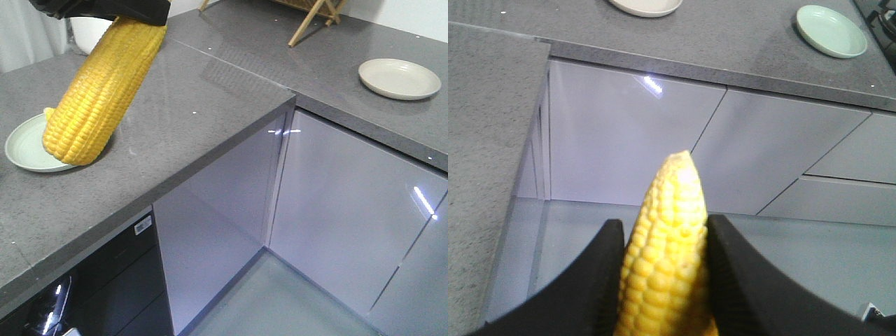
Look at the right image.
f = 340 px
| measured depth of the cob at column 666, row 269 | 9.0 cm |
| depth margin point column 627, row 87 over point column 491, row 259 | 36.0 cm |
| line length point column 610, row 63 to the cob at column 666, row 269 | 67.3 cm |
